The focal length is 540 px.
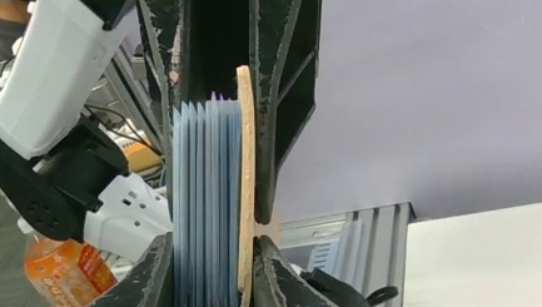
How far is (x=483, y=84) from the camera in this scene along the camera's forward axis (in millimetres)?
650

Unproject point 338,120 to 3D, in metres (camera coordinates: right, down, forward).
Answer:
(0.086, -0.042, 0.723)

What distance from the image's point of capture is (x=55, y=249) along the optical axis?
0.724m

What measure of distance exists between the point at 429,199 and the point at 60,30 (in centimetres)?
55.9

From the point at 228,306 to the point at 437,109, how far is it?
591mm

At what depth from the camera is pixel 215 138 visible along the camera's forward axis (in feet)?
0.460

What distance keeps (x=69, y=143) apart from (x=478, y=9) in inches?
17.53

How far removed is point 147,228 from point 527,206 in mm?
466

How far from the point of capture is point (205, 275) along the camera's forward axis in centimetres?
13.5

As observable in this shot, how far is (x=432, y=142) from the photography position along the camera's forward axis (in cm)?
70.7

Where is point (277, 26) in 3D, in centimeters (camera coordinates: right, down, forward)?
(0.1, -4.0, 17.4)

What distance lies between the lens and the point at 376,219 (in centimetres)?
75.9

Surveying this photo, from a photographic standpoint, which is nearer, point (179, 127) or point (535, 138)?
point (179, 127)

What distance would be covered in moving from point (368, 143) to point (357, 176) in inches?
2.20

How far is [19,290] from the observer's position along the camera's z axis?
2.772 metres

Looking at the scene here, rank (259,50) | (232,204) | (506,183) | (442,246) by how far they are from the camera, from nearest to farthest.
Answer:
(232,204) → (259,50) → (442,246) → (506,183)

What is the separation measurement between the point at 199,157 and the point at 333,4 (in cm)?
53.8

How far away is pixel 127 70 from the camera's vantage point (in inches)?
28.06

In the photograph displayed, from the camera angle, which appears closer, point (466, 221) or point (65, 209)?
point (65, 209)

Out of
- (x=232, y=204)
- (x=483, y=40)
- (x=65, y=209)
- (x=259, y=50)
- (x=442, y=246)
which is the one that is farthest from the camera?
(x=442, y=246)

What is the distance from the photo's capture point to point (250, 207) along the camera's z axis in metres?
0.136

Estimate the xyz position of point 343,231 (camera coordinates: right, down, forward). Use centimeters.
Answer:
(10.0, 10.9, 76.6)

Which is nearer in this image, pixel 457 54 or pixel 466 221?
pixel 457 54
